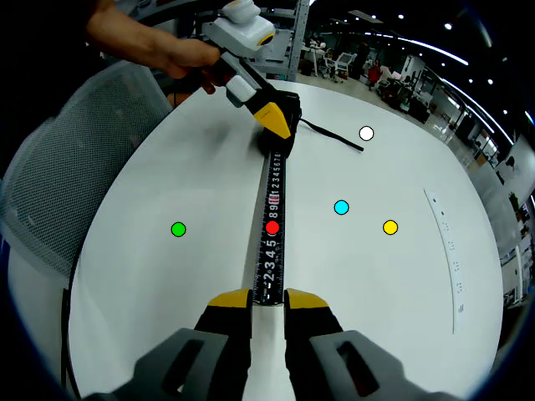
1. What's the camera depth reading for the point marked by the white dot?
35.0 centimeters
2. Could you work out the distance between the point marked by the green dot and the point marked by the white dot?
41.8 centimeters
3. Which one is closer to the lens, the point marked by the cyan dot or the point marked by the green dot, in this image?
the point marked by the green dot
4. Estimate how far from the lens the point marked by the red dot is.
15.7 centimeters
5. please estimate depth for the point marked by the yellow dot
20.9 centimeters
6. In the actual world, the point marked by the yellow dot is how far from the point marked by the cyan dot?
8.2 centimeters
